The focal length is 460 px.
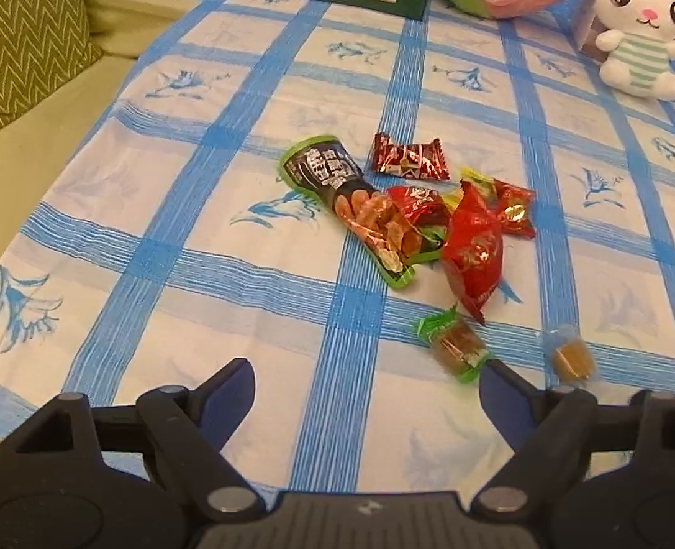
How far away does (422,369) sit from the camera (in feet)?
0.754

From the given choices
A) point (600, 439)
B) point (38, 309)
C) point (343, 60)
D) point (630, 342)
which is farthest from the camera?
point (343, 60)

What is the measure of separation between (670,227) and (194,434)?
407 millimetres

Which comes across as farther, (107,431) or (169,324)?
(169,324)

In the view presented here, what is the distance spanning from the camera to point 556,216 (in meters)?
0.313

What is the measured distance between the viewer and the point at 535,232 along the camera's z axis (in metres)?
0.289

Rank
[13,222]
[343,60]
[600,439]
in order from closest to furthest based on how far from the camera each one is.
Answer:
[600,439]
[343,60]
[13,222]

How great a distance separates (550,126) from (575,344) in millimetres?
240

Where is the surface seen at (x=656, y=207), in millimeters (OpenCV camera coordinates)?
(283, -57, 340)

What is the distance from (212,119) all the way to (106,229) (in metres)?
0.123

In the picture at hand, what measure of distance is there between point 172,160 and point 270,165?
2.70 inches

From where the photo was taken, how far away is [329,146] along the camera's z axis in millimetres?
293

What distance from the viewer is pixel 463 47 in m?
0.457

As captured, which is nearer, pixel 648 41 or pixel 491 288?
pixel 491 288

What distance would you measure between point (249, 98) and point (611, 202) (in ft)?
1.013

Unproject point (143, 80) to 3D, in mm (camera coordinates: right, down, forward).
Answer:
(-164, -159, 339)

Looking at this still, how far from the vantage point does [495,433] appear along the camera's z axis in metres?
0.212

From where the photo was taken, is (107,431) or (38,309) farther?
(38,309)

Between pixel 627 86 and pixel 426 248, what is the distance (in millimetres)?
409

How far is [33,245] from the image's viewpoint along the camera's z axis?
0.237m

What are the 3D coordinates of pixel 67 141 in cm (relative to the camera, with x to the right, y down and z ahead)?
(-54.8, -25.8, 79.3)

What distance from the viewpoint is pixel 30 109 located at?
33.06 inches

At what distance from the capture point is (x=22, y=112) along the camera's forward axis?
82.6cm
